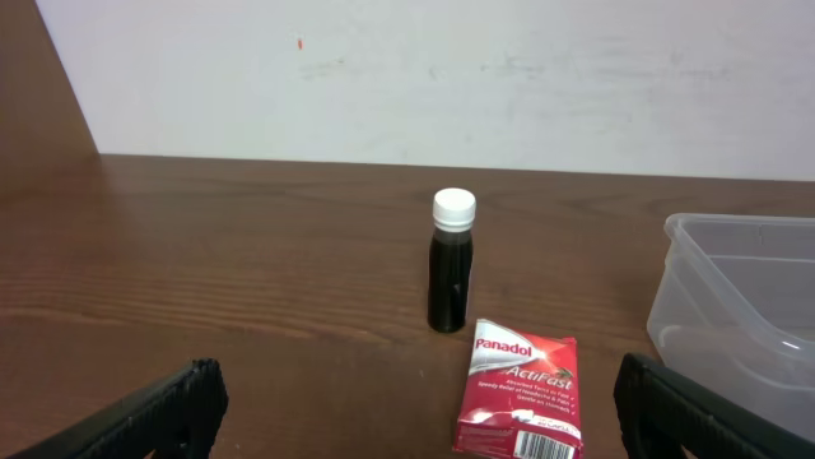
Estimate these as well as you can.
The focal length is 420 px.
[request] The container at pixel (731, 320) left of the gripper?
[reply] No.
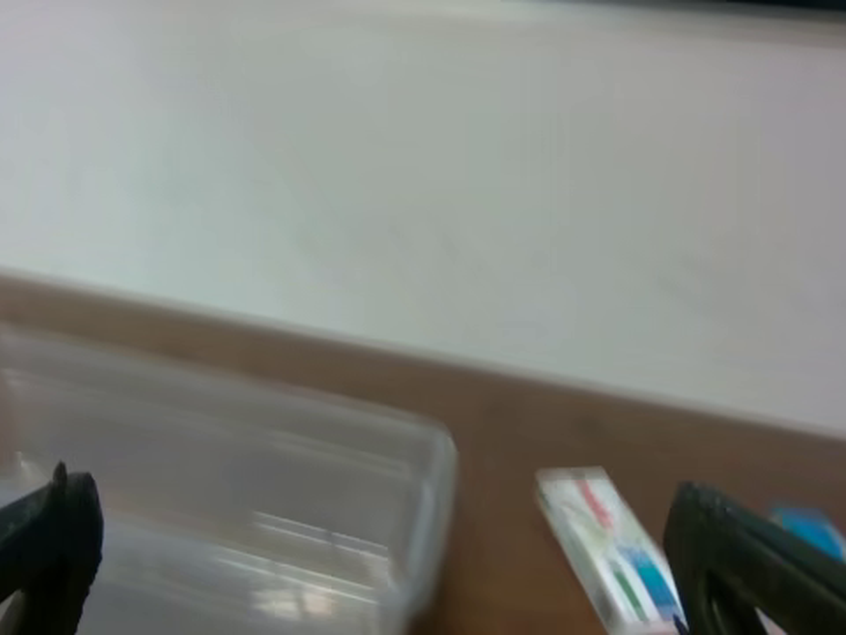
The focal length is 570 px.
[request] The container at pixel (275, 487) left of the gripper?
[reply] Yes.
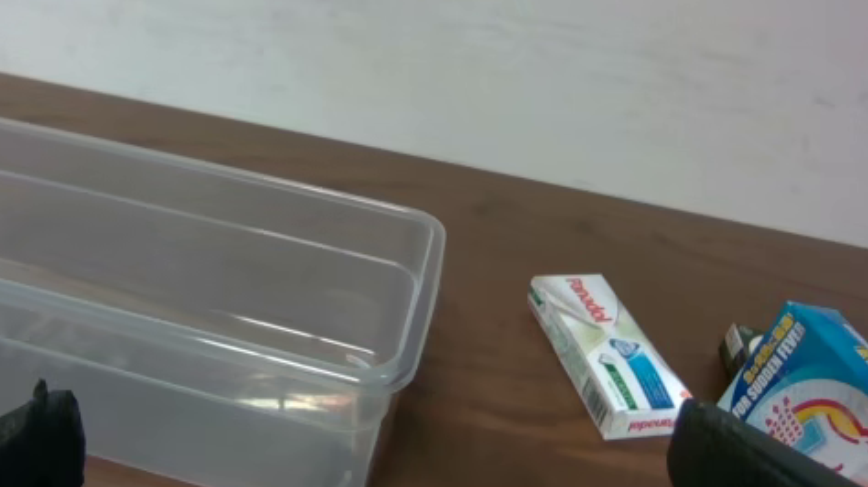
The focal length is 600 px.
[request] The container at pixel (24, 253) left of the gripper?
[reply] Yes.
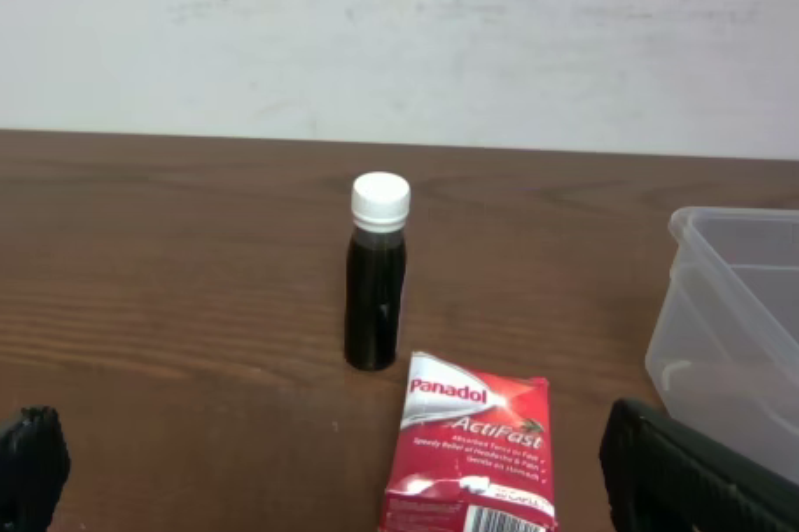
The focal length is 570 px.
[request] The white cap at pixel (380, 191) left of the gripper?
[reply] No.
